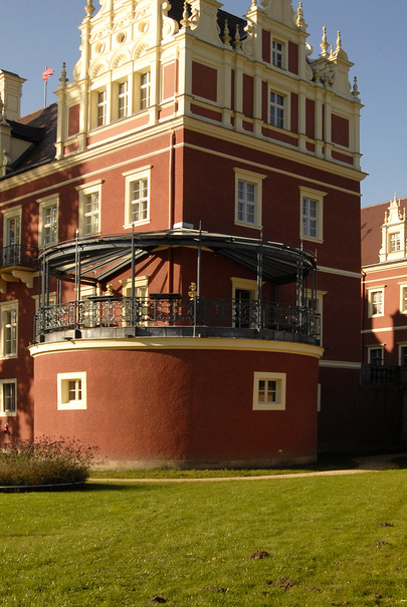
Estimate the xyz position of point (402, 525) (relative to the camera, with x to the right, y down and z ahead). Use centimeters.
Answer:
(265, 297, 1056)

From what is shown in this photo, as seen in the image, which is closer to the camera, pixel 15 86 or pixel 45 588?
pixel 45 588

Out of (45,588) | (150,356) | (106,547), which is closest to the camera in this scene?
(45,588)

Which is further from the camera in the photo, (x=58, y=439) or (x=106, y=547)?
(x=58, y=439)

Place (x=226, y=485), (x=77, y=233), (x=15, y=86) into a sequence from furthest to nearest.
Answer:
(x=15, y=86)
(x=77, y=233)
(x=226, y=485)

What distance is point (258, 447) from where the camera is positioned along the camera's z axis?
22797mm

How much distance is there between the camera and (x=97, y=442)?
2260 centimetres

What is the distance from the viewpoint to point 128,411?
875 inches

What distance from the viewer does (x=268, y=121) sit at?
1134 inches

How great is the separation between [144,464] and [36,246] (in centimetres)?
1346

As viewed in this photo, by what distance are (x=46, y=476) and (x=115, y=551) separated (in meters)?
7.40

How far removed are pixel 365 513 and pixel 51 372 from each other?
1417 cm

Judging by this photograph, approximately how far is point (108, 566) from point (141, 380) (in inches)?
537

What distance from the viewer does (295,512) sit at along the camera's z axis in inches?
485

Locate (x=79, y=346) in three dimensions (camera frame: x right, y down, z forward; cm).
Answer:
(-348, 123, 2307)

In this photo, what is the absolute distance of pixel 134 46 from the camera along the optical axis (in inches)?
1113

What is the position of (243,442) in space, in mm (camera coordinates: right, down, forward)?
(1132, 3926, 22565)

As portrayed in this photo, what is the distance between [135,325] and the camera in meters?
22.4

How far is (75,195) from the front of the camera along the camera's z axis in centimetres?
3056

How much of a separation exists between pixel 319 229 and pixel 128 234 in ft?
27.6

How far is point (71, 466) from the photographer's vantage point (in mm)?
17056

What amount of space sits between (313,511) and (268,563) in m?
4.13

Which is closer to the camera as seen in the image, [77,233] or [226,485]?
[226,485]
